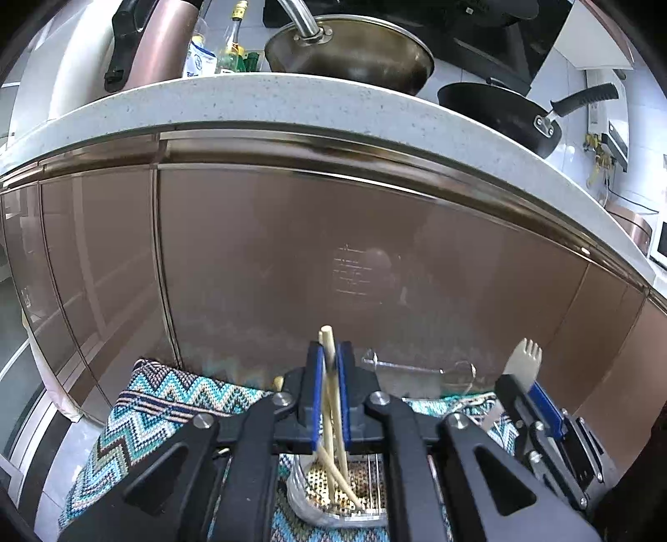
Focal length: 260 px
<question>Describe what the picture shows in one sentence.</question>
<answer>A wide-angle view of a kitchen shows a black gripper holding pale sticks above a container on a patterned cloth, with cookware on a curved-looking counter above brown cabinet fronts.</answer>
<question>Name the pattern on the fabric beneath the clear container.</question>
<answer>Zigzag stripes</answer>
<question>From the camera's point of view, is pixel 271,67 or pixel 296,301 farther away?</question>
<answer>pixel 271,67</answer>
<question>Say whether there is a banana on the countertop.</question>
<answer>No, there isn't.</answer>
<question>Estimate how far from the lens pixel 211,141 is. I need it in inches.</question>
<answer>6.8 in</answer>
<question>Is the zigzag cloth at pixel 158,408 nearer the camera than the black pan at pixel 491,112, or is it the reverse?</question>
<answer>the zigzag cloth</answer>
